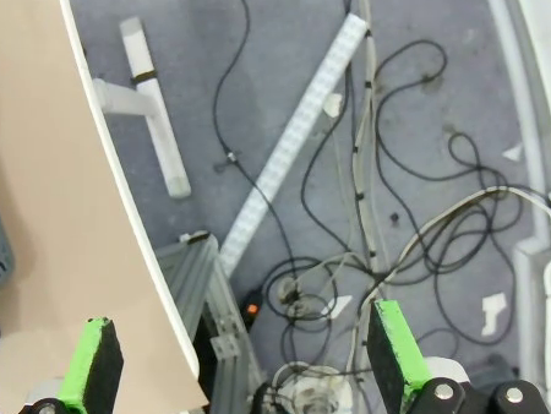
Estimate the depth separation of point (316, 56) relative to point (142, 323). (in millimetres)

Roughly 811 mm.

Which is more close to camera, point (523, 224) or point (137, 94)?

Point (137, 94).

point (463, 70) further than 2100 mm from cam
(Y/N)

N.

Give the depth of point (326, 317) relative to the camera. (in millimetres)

Roughly 1311 mm.

